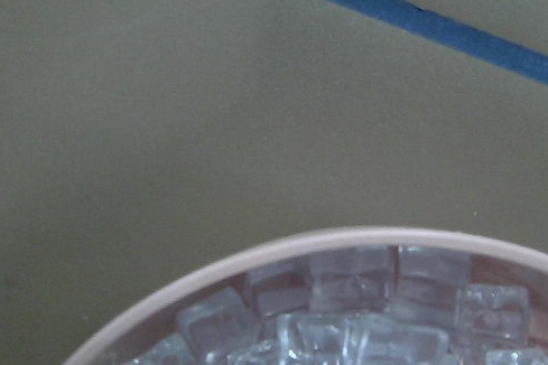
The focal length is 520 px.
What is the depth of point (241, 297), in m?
0.174
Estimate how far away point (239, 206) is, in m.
0.210
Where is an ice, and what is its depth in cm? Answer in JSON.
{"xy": [217, 325], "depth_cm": 17.2}
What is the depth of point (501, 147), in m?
0.207
